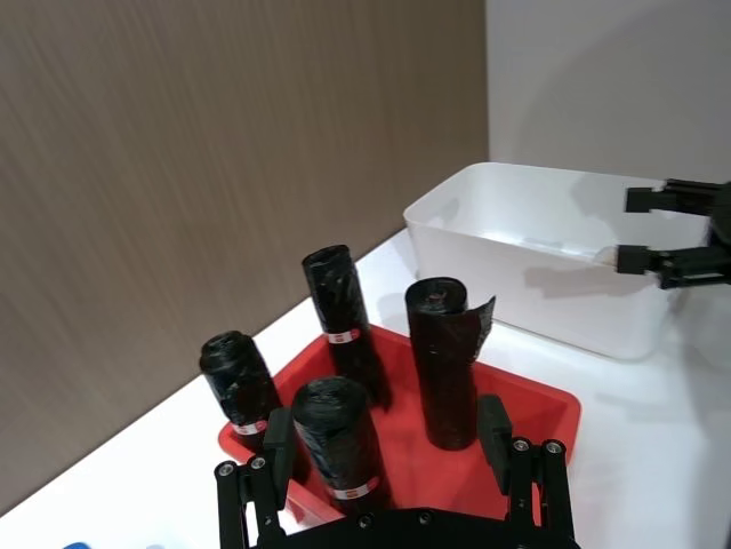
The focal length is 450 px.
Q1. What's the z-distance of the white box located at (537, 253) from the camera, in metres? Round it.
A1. 0.43 m.

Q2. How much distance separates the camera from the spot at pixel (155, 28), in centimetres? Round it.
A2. 41 cm.

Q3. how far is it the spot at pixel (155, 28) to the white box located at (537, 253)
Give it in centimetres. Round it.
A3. 41 cm.

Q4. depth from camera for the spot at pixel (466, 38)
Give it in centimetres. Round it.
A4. 75 cm.

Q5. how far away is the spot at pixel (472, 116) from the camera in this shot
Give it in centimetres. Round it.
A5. 83 cm.

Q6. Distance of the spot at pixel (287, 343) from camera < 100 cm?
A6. Yep.

